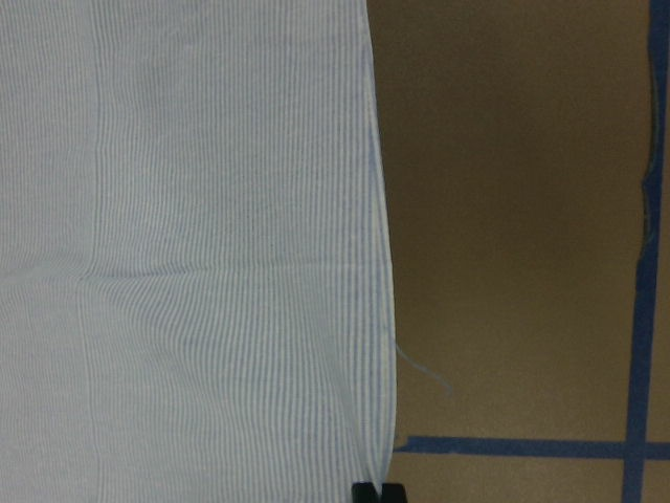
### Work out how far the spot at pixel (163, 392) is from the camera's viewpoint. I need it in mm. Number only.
251

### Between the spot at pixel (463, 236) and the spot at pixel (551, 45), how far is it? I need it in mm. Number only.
101

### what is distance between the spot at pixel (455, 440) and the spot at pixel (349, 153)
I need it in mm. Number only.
165

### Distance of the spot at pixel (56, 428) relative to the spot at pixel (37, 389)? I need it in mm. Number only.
25

